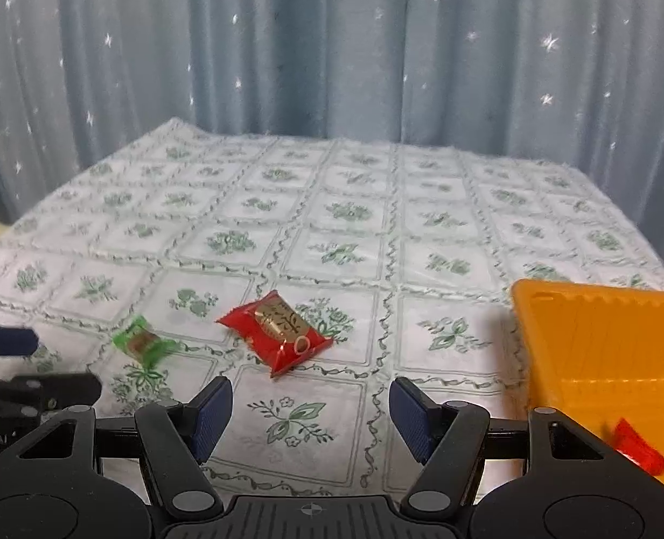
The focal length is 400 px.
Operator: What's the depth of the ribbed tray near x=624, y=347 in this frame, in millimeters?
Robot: 228 millimeters
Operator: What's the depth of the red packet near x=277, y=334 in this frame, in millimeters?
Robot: 248 millimeters
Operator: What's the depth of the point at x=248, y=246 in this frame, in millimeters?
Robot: 373 millimeters
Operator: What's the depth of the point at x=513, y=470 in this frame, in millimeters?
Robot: 174 millimeters
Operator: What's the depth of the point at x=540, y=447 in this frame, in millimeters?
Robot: 68 millimeters
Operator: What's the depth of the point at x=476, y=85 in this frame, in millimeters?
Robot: 641 millimeters
